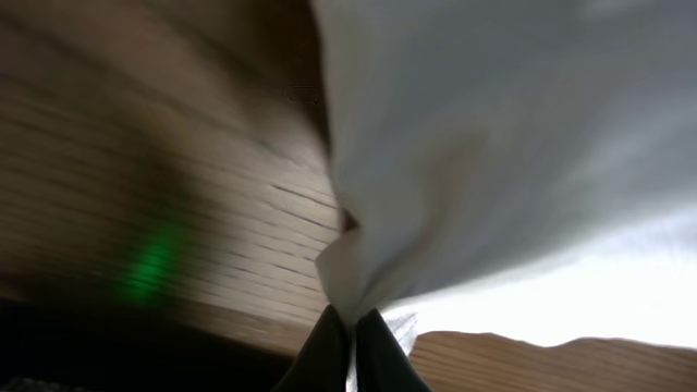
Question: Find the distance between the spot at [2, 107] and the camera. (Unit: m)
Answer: 0.078 m.

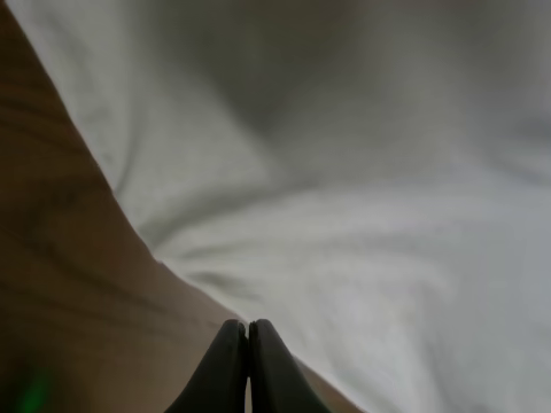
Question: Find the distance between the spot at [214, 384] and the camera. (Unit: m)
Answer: 0.062 m.

